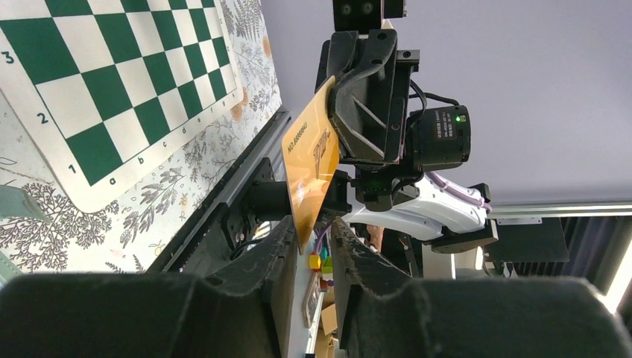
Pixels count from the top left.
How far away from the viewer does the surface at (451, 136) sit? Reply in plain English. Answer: That's 29.6 cm.
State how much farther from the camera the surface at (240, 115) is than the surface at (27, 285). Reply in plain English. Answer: Depth difference is 46.8 cm.
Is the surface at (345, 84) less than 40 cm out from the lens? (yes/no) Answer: yes
